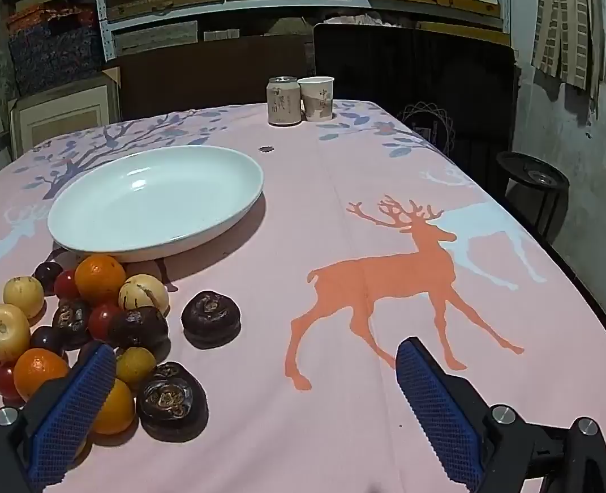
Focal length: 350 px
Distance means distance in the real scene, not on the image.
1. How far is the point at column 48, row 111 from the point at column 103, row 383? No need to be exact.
173 centimeters
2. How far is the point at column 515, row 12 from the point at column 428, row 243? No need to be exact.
173 centimeters
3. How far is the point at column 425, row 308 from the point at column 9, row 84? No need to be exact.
205 centimeters
